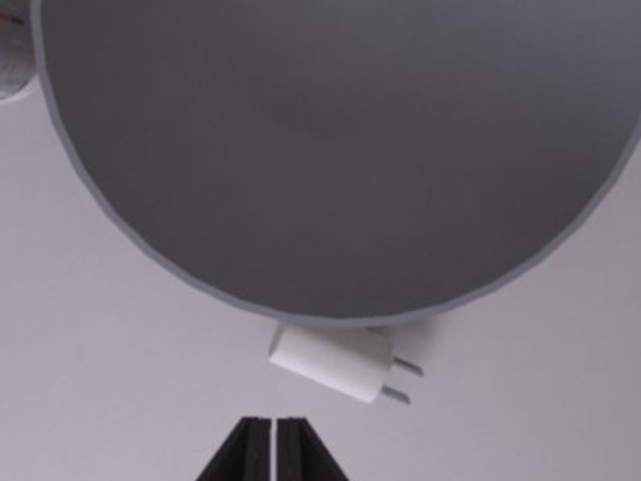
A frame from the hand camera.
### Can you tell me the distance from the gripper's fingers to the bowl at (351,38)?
0.172m

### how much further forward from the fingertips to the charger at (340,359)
0.126m

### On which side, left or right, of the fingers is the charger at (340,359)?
right

